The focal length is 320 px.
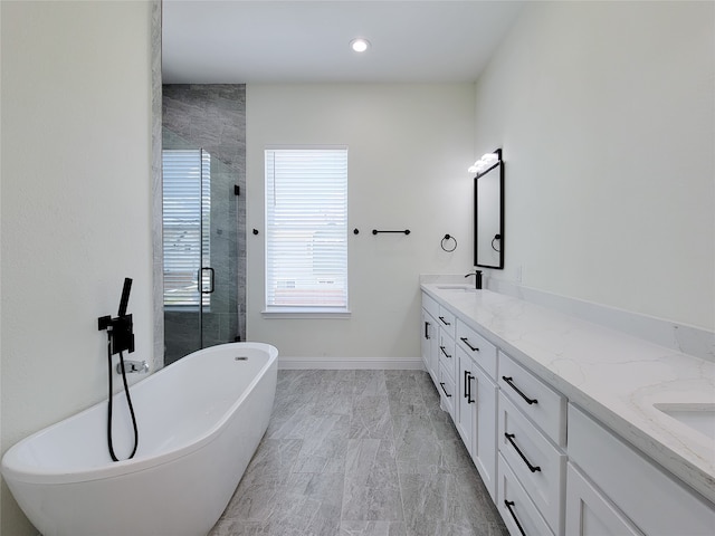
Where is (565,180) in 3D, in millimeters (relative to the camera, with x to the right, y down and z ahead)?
(1154, -486, 1763)

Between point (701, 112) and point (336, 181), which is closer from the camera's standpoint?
point (701, 112)

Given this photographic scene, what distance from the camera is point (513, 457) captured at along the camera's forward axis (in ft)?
3.97

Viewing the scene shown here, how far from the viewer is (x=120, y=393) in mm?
1479

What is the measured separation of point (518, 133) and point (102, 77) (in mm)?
2468

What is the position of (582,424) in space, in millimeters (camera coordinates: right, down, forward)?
(578, 403, 817)

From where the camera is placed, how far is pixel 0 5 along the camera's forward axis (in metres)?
0.99

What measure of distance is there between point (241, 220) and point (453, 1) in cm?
252

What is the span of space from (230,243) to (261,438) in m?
1.83

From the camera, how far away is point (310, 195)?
3303mm

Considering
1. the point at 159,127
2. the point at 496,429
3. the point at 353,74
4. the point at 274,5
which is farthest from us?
the point at 353,74

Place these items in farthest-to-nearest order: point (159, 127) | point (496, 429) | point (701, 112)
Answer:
point (159, 127)
point (496, 429)
point (701, 112)

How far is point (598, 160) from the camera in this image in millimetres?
1508

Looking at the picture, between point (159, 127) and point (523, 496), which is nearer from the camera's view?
point (523, 496)

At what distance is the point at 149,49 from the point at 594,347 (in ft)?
8.28

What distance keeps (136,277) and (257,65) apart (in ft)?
7.63

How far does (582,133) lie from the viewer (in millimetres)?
1615

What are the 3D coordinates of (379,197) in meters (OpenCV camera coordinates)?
(0.22, -0.72, 3.24)

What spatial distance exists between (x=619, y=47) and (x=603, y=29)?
171 millimetres

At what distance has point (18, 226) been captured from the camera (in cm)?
106

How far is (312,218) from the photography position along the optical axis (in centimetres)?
330

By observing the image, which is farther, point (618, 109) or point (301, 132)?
point (301, 132)

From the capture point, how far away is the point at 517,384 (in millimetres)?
1170
